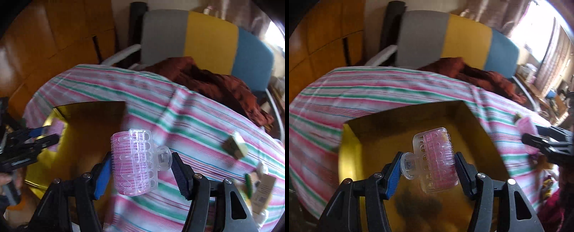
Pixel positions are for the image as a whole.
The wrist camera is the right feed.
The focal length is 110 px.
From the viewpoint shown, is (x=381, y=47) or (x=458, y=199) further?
(x=381, y=47)

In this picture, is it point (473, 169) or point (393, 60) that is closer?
point (473, 169)

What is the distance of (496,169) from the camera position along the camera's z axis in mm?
183

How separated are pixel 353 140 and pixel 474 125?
0.267 m

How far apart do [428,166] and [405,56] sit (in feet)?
3.026

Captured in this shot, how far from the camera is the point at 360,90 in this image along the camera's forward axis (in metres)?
0.301

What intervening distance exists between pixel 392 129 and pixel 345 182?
18.1 centimetres

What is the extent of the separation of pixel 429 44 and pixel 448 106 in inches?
29.30

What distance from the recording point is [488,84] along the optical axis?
0.486 metres

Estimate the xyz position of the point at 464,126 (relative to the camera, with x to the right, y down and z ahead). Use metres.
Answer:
(0.088, 0.004, 0.265)

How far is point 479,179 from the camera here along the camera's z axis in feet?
0.227

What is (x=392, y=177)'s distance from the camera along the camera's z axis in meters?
0.079

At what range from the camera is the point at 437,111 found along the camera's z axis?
25.1 cm

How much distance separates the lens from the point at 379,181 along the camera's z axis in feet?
0.228

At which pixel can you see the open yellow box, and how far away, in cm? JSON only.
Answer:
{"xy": [349, 157], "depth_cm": 16.0}

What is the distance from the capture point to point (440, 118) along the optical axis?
269 mm

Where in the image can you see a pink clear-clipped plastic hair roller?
[436,160]

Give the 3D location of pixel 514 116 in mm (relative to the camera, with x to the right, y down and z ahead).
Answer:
(343, -35, 341)

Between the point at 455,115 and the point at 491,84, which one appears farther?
the point at 491,84
